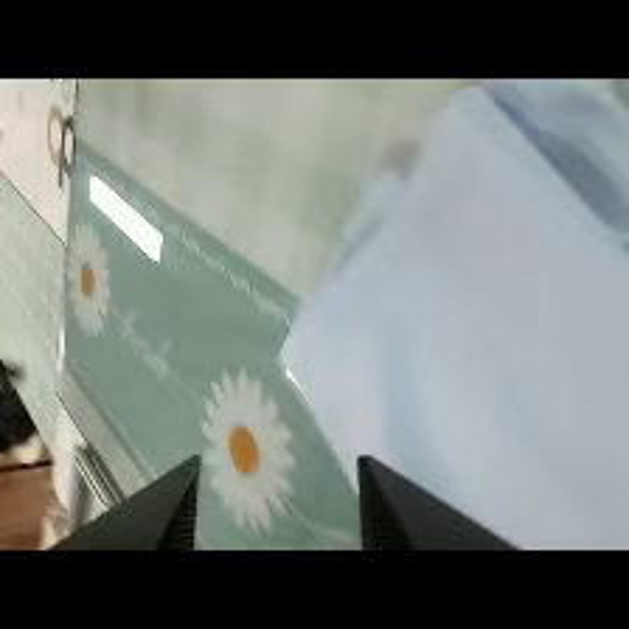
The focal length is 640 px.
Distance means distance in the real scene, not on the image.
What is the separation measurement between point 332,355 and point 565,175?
166mm

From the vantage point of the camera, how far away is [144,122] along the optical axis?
52.7 centimetres

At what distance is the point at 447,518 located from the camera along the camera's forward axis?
14.7cm

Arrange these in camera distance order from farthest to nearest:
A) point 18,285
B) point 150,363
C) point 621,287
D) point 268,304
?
point 18,285
point 150,363
point 268,304
point 621,287

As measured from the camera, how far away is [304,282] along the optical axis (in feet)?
1.275

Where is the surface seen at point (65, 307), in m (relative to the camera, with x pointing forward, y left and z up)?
(0.753, 0.242, 0.049)

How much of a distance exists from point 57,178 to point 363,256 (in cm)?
48.7

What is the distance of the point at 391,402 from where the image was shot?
34.3 cm

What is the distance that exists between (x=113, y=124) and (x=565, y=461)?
47.6cm

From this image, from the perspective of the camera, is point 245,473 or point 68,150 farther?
point 68,150

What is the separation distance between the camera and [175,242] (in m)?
0.515

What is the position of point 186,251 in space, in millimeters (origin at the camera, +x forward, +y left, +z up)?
(502, 67, 77)

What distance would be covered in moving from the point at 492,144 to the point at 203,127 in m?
0.247

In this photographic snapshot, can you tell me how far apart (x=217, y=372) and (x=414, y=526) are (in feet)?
1.169

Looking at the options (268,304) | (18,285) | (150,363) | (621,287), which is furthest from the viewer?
(18,285)

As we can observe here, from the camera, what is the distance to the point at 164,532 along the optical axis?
0.490 ft

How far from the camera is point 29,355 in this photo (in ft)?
2.979

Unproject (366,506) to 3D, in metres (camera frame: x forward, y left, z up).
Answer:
(0.181, -0.026, -0.044)

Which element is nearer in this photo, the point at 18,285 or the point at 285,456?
the point at 285,456

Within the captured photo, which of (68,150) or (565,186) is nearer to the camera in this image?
(565,186)

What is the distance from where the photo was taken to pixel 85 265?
68.2cm

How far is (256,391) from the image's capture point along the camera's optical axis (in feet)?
1.477

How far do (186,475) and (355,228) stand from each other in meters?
0.209
